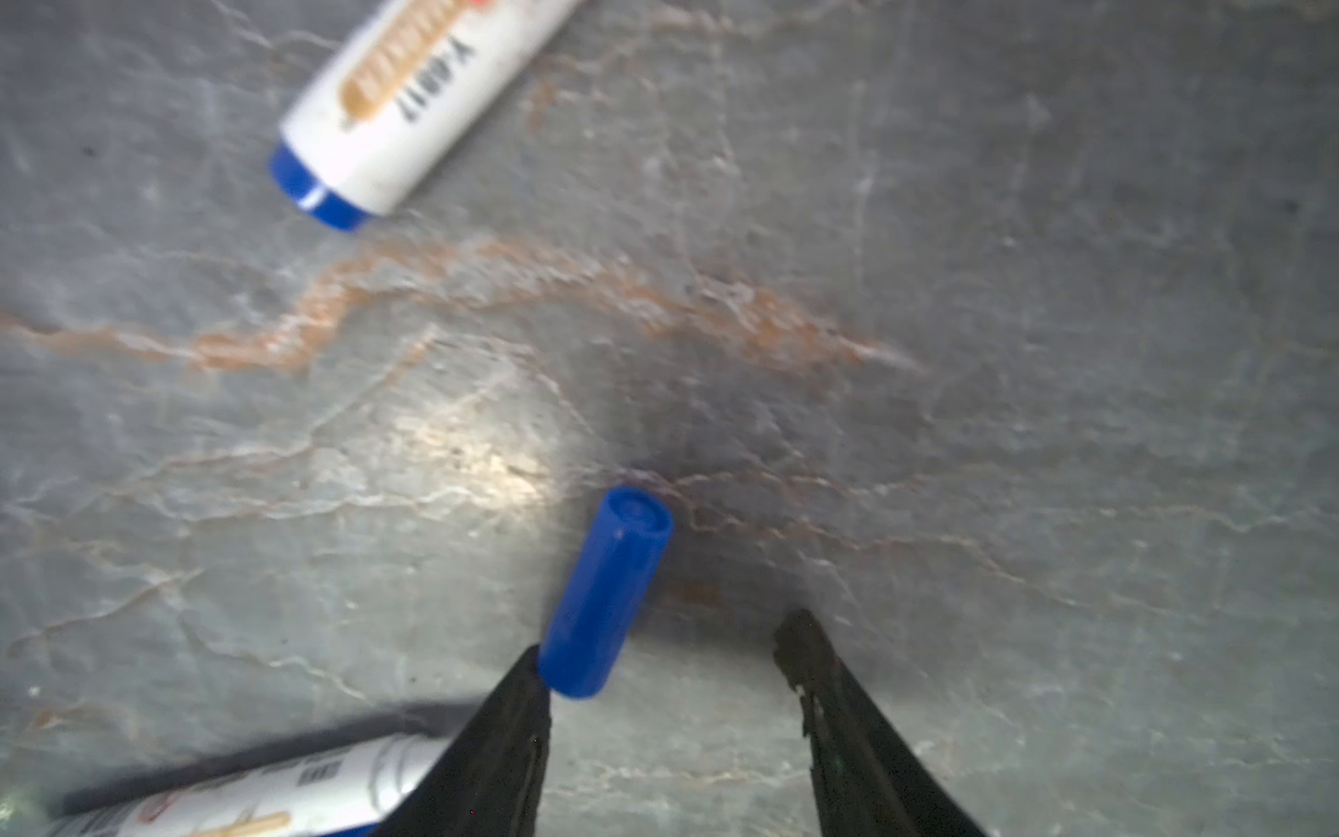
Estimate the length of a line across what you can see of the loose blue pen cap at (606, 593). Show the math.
Actual span ≈ 1.3 cm
Edge pixels: (571, 578), (638, 608)
Span in the image = √((638 - 571)² + (608 - 578)²) = 73 px
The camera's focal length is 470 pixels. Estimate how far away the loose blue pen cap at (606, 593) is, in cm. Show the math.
Distance from the camera = focal length · actual span / span in the image = 470 · 1.3 / 73 = 8.4 cm
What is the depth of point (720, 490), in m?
0.085
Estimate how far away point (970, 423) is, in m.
0.081
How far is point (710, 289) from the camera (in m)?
0.075
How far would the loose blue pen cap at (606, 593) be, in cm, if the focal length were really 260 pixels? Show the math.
Distance from the camera = focal length · actual span / span in the image = 260 · 1.3 / 73 = 4.6 cm
